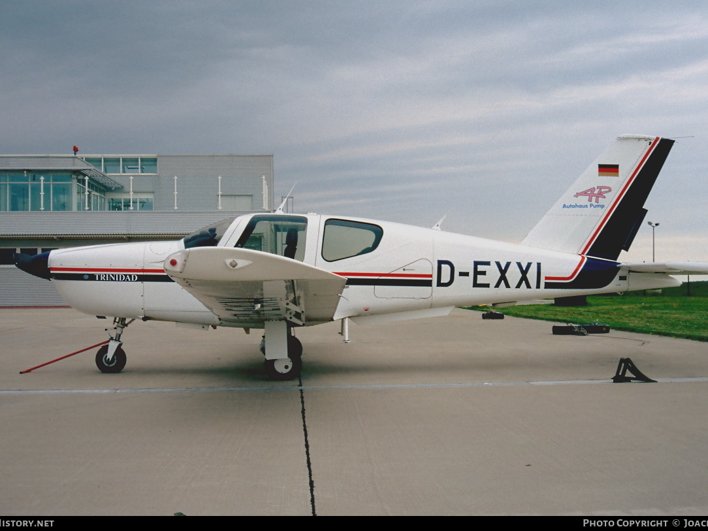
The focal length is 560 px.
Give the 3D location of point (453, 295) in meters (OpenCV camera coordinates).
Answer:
(1.32, 0.40, 7.42)

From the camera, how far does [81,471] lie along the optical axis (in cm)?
374

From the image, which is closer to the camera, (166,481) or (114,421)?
(166,481)

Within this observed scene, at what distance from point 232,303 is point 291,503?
3.41 m

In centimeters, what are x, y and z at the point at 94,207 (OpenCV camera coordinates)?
(-1401, -314, 3069)

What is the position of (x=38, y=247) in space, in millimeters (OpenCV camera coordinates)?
(-15171, -875, 27370)

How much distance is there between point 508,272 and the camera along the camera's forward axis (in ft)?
24.6

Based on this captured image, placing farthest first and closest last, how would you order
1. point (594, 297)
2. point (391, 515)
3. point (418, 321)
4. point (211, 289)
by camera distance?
1. point (594, 297)
2. point (418, 321)
3. point (211, 289)
4. point (391, 515)

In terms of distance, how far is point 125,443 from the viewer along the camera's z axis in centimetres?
440

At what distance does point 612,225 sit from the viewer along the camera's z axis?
26.2 ft

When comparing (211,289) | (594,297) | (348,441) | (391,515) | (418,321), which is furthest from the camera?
(594,297)

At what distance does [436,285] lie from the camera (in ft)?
24.2

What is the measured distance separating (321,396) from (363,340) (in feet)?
18.4

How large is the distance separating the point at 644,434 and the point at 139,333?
38.8 feet

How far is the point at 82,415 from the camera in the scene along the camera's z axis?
5.30m

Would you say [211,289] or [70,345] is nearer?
[211,289]

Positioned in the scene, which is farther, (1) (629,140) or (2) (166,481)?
(1) (629,140)

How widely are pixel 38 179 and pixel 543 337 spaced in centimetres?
2720

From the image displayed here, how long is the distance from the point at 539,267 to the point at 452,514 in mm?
5195

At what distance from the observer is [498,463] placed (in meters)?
3.80

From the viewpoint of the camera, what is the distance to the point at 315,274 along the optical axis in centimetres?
522

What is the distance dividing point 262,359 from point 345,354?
1.42 meters

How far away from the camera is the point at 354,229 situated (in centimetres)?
731
